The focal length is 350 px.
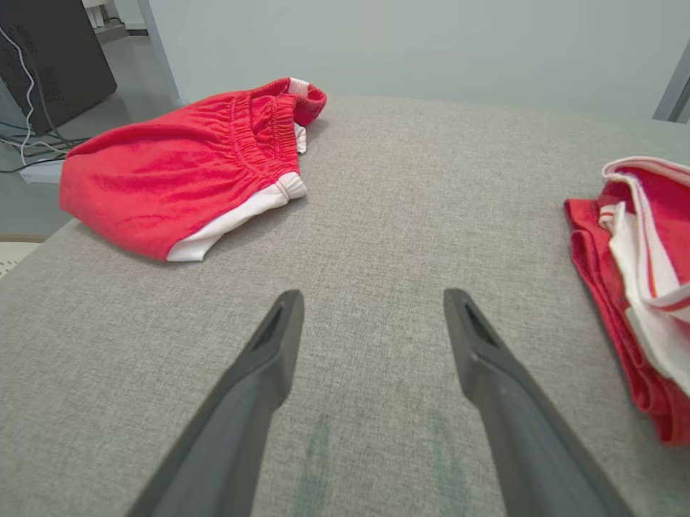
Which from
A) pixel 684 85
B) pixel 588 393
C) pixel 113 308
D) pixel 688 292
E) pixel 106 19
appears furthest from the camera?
pixel 106 19

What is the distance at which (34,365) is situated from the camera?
18.6cm

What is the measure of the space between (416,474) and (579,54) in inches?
27.71

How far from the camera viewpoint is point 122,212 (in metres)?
0.227

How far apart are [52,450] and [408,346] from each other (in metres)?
0.163

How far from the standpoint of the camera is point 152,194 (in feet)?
0.797

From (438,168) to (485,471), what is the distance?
20.6 centimetres

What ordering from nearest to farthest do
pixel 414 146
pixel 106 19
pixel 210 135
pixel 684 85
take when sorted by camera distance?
pixel 210 135 < pixel 414 146 < pixel 684 85 < pixel 106 19

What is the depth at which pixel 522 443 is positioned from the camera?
0.056 meters

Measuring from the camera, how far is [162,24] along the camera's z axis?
74.4cm

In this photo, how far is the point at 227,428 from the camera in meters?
0.065

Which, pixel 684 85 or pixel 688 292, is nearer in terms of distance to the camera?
pixel 688 292

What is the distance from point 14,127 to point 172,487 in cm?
179.8

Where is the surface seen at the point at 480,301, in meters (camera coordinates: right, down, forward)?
(0.068, 0.022, 0.171)

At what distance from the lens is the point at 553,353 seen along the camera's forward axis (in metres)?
0.147

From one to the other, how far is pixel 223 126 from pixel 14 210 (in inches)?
44.78

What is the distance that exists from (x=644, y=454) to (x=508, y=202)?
0.514 feet

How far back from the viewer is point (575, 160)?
0.261 m

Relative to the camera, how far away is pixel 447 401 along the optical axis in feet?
0.461

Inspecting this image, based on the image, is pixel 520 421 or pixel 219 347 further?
pixel 219 347

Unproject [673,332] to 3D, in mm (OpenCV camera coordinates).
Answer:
(121, 27, 114)

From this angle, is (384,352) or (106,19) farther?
(106,19)

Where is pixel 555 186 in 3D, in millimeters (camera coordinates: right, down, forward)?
(147, -51, 234)
